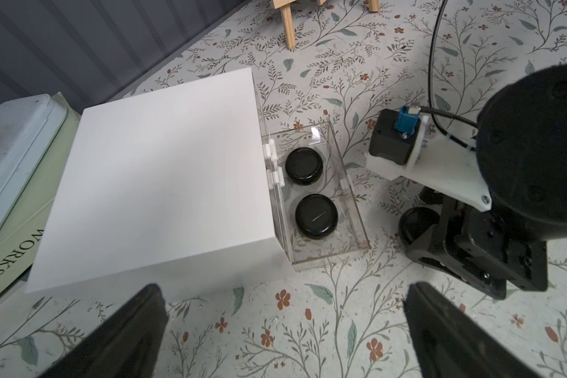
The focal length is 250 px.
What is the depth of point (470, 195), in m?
0.178
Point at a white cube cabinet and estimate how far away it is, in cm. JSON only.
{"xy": [163, 181], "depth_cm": 18.8}
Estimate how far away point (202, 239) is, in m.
0.162
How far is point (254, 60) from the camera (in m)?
0.469
